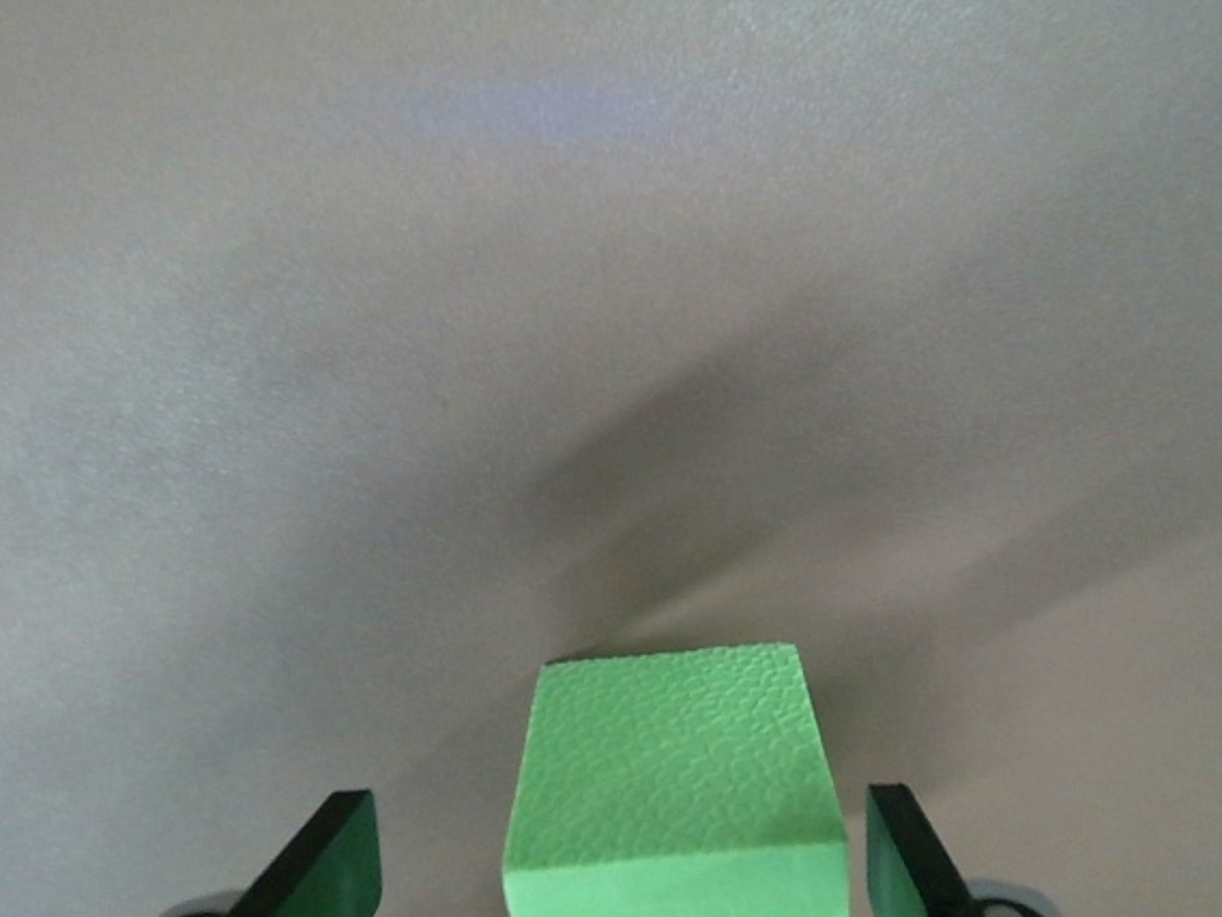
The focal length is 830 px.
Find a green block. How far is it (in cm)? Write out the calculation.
Location: (677, 855)
Opposite edges: (509, 831), (842, 825)
Apparent span = √((842 - 509)² + (831 - 825)²) = 333 px
True span ≈ 5.8 cm
Distance = focal length × true span / apparent span = 830 × 5.8 / 333 = 14.5 cm
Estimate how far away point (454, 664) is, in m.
0.196
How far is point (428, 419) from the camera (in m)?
0.172
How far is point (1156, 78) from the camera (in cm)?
15.0
